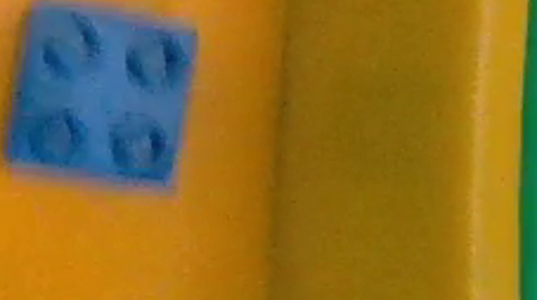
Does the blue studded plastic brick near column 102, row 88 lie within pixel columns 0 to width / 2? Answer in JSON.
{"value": "yes"}
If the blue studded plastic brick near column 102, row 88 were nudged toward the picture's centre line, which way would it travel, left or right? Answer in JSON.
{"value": "right"}
